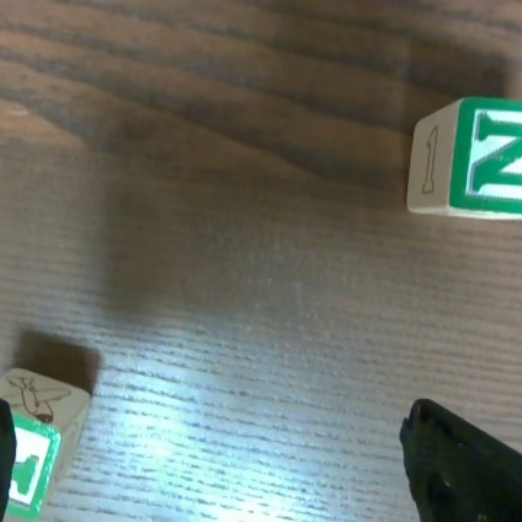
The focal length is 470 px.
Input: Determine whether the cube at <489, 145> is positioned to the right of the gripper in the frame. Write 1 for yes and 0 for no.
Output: 1
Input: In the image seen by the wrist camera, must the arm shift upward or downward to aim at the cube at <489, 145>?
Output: Up
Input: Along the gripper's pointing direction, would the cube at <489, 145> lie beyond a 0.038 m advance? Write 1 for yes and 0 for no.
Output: 1
